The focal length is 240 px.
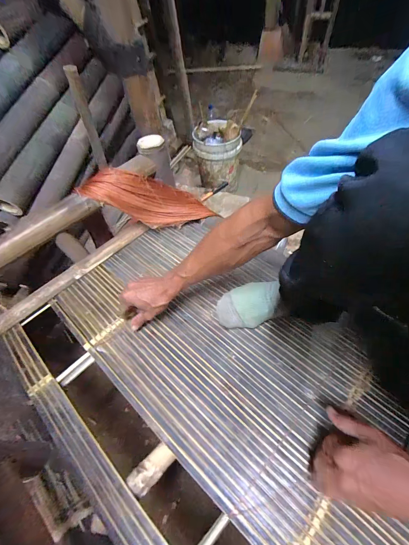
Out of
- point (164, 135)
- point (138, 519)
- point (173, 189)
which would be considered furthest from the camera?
point (164, 135)

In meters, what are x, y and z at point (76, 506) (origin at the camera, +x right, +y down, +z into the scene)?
(-0.202, 0.373, 0.368)

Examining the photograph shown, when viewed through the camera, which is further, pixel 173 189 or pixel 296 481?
pixel 173 189

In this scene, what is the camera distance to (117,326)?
22.99 inches

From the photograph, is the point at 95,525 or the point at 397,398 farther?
the point at 397,398

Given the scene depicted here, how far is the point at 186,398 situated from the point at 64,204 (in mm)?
557

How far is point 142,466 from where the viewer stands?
39.8 centimetres

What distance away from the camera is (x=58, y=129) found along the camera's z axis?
94.2 cm

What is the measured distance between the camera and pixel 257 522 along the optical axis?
1.027ft

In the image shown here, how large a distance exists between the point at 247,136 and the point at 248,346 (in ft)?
7.018

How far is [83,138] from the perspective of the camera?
3.418ft

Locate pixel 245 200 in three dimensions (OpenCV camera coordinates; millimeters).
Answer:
(222, -354, 1274)

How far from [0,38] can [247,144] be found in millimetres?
1656

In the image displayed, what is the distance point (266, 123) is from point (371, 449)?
2.590 metres

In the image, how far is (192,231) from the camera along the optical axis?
76.6 centimetres

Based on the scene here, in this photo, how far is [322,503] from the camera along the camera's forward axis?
0.314 meters

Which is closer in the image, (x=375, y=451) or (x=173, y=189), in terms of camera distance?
(x=375, y=451)

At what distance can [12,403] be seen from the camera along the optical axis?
493 millimetres

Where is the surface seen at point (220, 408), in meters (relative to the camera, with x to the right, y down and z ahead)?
(0.032, 0.259, 0.426)

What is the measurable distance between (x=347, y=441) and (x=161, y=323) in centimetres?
42.5

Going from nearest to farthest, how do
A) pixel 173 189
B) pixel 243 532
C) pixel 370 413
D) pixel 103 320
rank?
pixel 243 532 → pixel 370 413 → pixel 103 320 → pixel 173 189

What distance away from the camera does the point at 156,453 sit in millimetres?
416

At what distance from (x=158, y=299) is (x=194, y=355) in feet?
0.465
